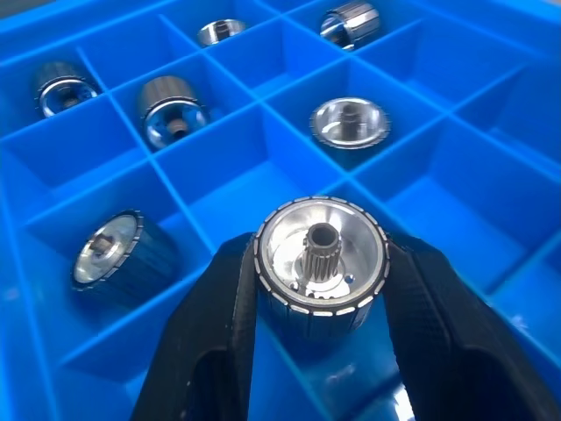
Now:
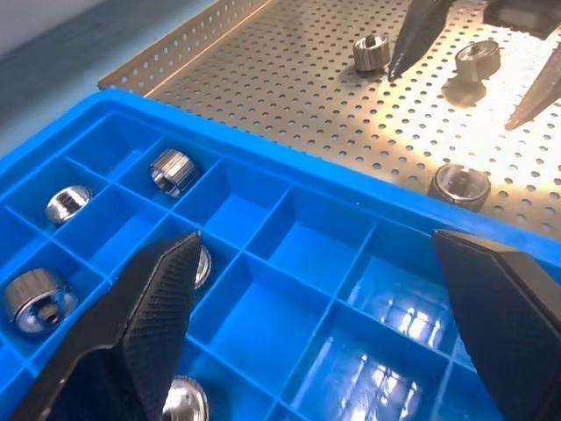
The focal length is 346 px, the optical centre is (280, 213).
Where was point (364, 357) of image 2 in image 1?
out of view
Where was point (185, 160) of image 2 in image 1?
[373, 14]
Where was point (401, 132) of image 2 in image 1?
out of view
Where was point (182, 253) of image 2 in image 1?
on the gripper
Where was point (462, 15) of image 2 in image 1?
out of view
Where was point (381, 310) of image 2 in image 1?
out of view
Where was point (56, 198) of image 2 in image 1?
[213, 25]
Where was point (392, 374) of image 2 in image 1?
out of view
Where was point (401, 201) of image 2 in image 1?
out of view
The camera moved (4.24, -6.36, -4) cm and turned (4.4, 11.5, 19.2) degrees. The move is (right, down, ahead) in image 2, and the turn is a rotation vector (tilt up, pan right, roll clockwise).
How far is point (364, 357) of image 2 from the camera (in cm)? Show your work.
Same point in image 1: out of view, so can't triangulate
Depth ≈ 17.9 cm
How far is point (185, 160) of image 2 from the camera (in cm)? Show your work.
Same point in image 1: (373, 14)
Lens distortion: small
Without the rotation = (373, 14) rotated by (-4.4, -11.5, -19.2) degrees = (239, 43)
Parallax in y = 43 − 160 = -117 px
Pixels from centre = 43 − 213 = -170 px
Depth = (focal length × move down − pixels from centre × move ahead) / parallax = (346 × (-6.36) − (-170) × (-4)) / (-117) = (-2200.56 − 680) / (-117) = -2880.56 / (-117) = 24.6 cm
